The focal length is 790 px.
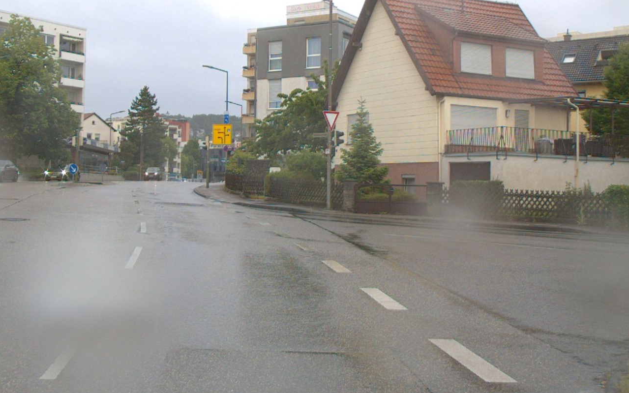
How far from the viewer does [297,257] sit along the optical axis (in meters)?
13.5

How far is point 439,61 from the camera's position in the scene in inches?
1260

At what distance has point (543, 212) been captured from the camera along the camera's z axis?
82.2 ft

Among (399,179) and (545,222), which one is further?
(399,179)

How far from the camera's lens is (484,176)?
2933 centimetres

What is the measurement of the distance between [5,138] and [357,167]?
46.5 m

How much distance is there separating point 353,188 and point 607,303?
64.2 feet

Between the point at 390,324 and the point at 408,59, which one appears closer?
the point at 390,324

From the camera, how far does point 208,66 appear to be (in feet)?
196

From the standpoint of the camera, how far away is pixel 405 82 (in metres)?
32.7

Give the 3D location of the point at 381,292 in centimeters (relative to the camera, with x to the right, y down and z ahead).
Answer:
(83, 115, 1010)

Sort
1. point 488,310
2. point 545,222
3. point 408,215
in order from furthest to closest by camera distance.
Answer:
point 408,215, point 545,222, point 488,310

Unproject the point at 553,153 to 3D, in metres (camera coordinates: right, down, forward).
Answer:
(9.79, -1.69, 33.23)

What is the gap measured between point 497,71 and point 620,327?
25.8 m

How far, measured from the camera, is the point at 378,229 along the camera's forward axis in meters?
19.9

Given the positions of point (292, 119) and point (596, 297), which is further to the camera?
point (292, 119)

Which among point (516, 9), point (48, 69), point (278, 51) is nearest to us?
point (516, 9)

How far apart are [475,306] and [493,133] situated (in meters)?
23.5

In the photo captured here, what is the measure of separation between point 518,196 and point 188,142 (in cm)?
3799

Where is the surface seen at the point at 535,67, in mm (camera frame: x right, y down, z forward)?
(9418, -5242, 34297)

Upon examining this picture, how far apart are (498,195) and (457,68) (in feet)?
25.9

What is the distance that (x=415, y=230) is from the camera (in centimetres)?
2024

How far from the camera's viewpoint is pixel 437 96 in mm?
31093
